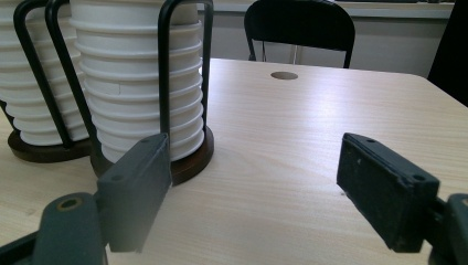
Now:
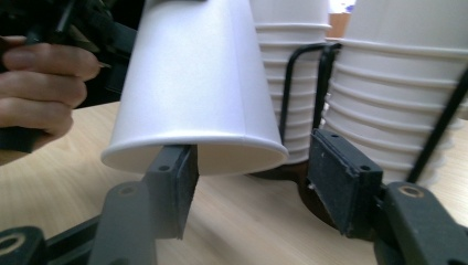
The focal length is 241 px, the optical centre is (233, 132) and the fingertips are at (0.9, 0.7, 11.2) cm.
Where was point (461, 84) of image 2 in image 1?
[160, 27]
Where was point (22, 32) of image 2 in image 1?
out of view
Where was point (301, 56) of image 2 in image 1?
[29, 14]
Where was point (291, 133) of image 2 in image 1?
[65, 106]
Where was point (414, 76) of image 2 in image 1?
[127, 25]
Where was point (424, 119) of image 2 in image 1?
[150, 67]
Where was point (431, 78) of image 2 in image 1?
[138, 25]
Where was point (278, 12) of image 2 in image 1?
out of view
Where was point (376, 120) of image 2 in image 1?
[115, 76]
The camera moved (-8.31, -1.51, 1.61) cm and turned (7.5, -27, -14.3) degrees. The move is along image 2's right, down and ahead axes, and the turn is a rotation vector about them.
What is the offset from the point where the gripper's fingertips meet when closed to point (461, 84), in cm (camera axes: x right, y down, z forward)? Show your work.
In image 1: (160, 27)
Lens distortion: small
Corrected for the turn = (160, 27) rotated by (-7.5, 27, 14.3) degrees = (299, 63)
Shift in x = 299 - 461 = -162 px
Pixels from centre = 299 - 233 = 66 px
Depth = (focal length * move right - pixels from centre * move ahead) / shift = (241 * (-8.31) - 66 * 1.61) / (-162) = (-2002.71 - 106.26) / (-162) = -2108.97 / (-162) = 13.0 cm
Right of the camera = (x - centre x) * depth / focal length = (461 - 233) * 13.0 / 241 = 12.3 cm
Down from the camera = (y - centre y) * depth / focal length = (84 - 132) * 13.0 / 241 = -2.6 cm
Offset = (right, down, depth) - fingertips = (12.3, -2.6, 13.0) - (0.9, 0.7, 11.2) = (11.4, -3.3, 1.8) cm
Between the fingers? no
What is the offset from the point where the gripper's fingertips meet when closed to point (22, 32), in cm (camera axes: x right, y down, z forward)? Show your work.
In image 1: out of view, so can't triangulate
Depth ~ 15.7 cm
Right of the camera ~ -13.9 cm
Down from the camera ~ -6.6 cm
Offset = (right, down, depth) - fingertips = (-13.9, -6.6, 15.7) - (0.9, 0.7, 11.2) = (-14.8, -7.3, 4.5) cm
Between the fingers? no
